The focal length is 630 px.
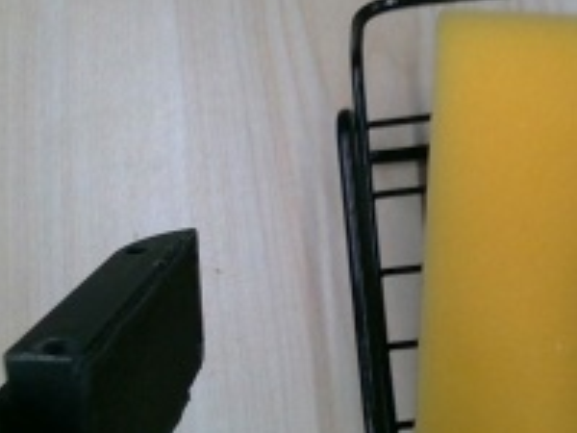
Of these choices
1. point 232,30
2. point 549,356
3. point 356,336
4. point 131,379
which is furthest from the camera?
point 232,30

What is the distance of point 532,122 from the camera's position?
0.110 metres

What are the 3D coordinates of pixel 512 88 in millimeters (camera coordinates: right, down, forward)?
(41, -24, 112)

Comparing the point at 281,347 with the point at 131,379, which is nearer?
the point at 131,379

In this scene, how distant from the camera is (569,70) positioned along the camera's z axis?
11.0 cm

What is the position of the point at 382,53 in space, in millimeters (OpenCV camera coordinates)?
(29, -49, 187)

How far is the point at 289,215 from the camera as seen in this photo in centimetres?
18.6

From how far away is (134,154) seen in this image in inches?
7.83

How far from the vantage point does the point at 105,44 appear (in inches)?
8.11

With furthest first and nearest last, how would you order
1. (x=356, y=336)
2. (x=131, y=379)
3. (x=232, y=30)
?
(x=232, y=30) > (x=356, y=336) > (x=131, y=379)

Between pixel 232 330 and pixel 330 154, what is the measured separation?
59 millimetres

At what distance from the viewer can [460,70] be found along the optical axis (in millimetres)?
116

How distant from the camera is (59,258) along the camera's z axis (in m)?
0.199

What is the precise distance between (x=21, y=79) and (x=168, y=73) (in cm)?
4.8

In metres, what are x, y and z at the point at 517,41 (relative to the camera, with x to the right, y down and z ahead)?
(0.043, -0.033, 0.113)

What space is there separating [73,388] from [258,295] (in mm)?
129

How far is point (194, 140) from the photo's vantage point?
19.6cm

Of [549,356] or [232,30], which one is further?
[232,30]

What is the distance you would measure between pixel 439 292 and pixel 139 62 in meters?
0.132

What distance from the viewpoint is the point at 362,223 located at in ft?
0.478

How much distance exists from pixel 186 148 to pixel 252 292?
49 millimetres

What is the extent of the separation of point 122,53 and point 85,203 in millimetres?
48

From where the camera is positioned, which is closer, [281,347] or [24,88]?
[281,347]
